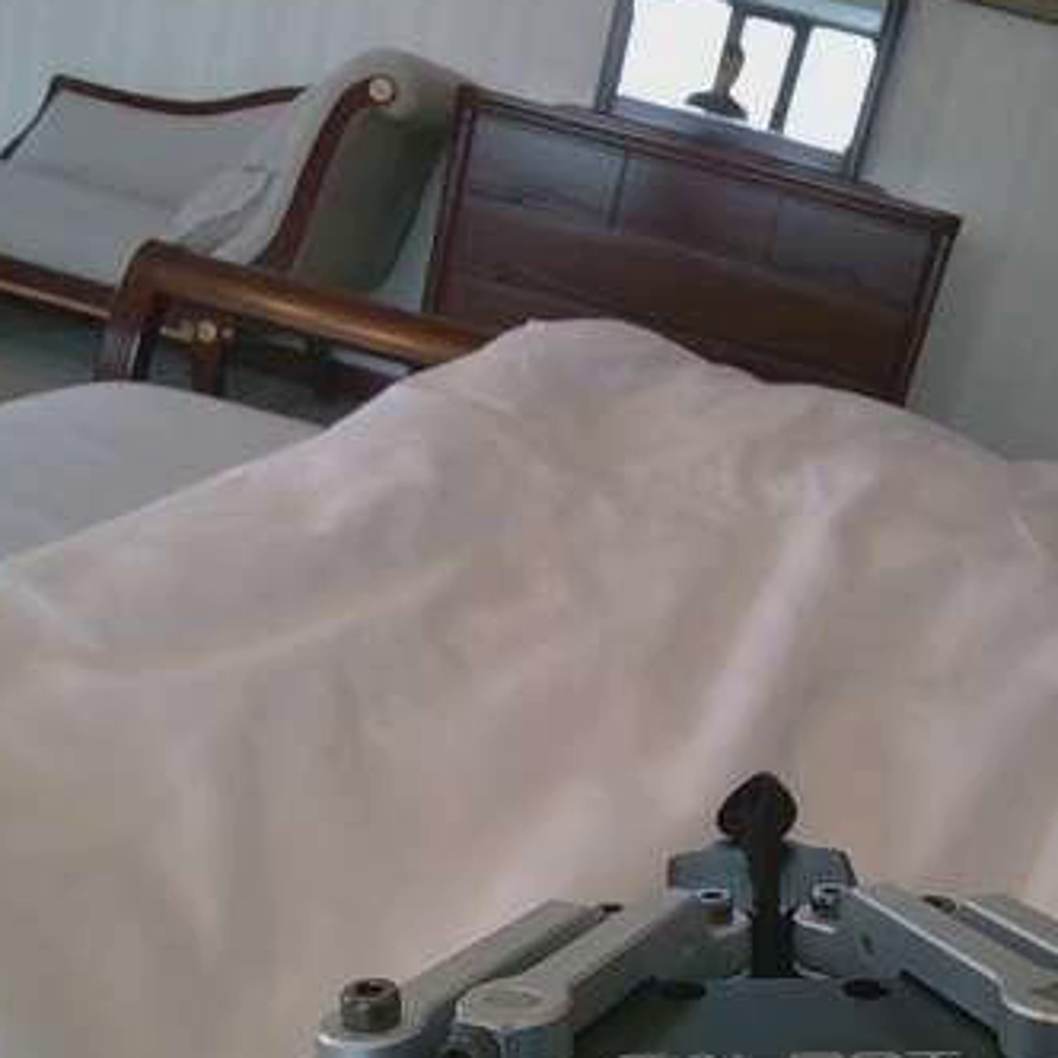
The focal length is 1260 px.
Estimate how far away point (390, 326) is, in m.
1.48
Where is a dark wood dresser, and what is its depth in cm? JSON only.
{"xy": [785, 272], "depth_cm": 286.0}
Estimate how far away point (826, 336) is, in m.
2.89
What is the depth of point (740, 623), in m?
0.61
